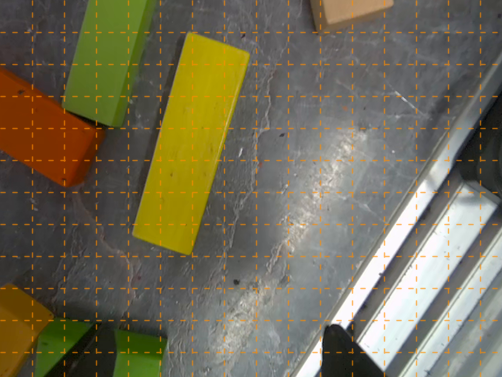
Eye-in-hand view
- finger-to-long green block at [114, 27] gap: 12.3 cm
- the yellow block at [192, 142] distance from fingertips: 7.3 cm
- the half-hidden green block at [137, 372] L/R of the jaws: Left
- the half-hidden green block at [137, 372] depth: 13.8 cm
